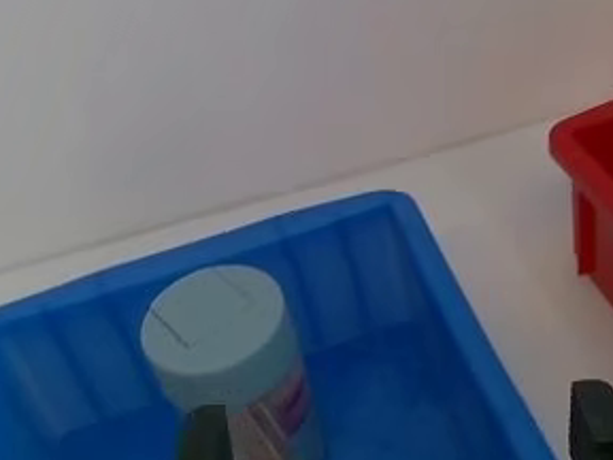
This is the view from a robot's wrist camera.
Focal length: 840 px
How far from the camera would you say the blue box located at (384, 284) is? I need it in centimetres. Roughly is fine. Answer: roughly 35 cm
Tell me the distance from the viewpoint to point (171, 145). I need it in centimetres. Roughly is fine. Answer: roughly 43 cm
What's the camera's distance to point (316, 331)? I need it in centimetres. Roughly is fine. Answer: roughly 36 cm
